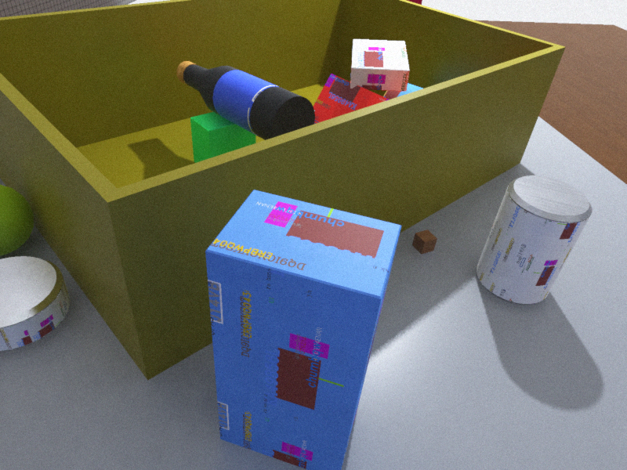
### The can at 531,238 and the bottle at 248,99: distance?
32.0 cm

### The box at 379,65 and the cube at 424,241: distance?
23.2 cm

### Point 579,227 and point 10,449: distance?
47.5 cm

### Point 253,85 and point 197,217: distance?
25.5 cm

### Point 551,188 and point 74,448: distance?
44.6 cm

### In terms of distance from the camera, does the box at 379,65 exceed the can at 531,238?
yes

### How far away from the viewer does point 253,85 sit?
52.9 cm

